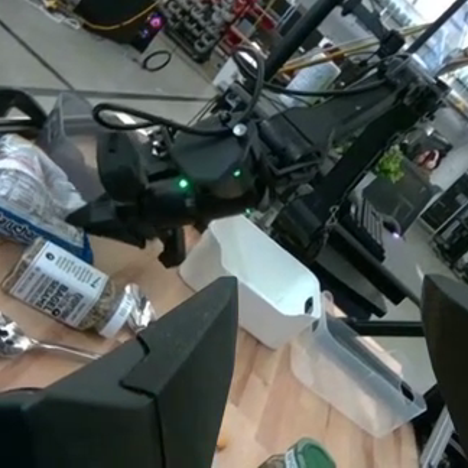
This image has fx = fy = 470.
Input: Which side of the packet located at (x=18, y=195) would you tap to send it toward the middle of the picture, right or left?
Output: left
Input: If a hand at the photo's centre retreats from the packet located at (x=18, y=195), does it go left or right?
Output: right
